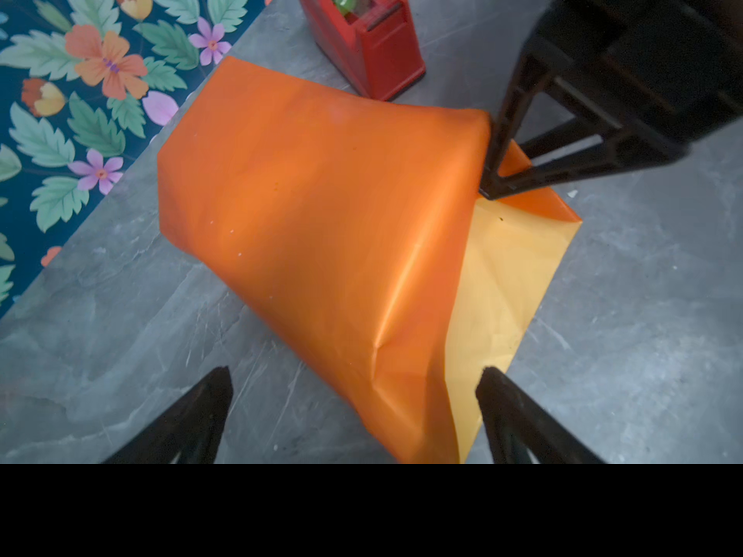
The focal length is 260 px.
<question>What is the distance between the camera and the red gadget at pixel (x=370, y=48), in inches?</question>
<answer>8.4</answer>
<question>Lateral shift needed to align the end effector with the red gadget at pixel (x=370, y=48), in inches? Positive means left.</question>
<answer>-0.6</answer>
